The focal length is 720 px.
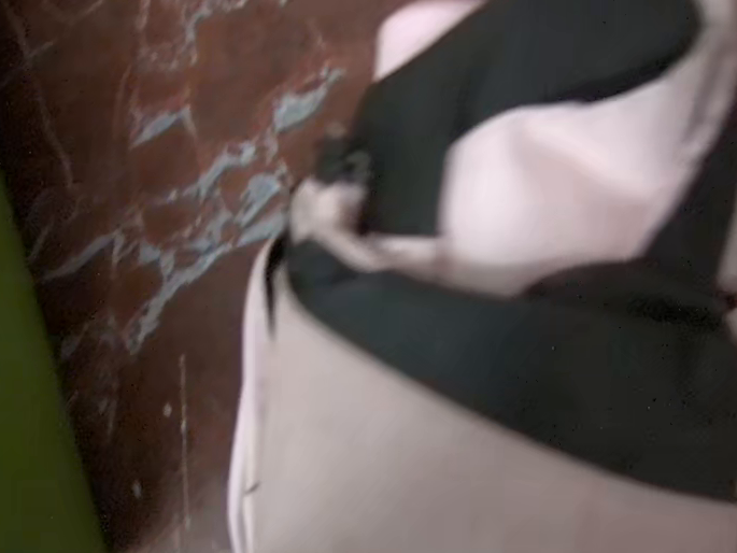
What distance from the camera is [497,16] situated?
0.273 feet

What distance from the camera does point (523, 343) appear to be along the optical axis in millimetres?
74

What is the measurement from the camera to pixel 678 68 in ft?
0.241

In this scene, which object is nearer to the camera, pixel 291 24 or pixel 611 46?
pixel 611 46

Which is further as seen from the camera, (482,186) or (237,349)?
(237,349)

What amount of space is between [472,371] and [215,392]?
9.8 centimetres

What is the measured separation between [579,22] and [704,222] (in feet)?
0.080

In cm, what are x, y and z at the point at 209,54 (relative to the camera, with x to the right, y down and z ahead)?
(-3.4, -4.5, 16.7)

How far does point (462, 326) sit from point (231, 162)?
0.099 m

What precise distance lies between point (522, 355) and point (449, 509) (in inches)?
0.70

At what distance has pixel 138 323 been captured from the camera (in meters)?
0.170

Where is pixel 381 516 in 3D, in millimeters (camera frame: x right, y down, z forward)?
(2, 25, 80)

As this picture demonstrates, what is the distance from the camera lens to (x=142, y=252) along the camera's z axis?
17.1cm

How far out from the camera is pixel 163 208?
0.556ft

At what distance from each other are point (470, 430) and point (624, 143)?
0.033m

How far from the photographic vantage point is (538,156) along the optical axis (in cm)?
7.7

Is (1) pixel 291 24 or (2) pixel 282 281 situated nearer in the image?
(2) pixel 282 281

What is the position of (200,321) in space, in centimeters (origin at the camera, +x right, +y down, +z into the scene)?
(-3.6, 0.9, 16.4)

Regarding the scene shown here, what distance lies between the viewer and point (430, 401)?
0.254ft

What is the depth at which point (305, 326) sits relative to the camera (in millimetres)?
86

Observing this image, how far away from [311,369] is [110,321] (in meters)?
0.102
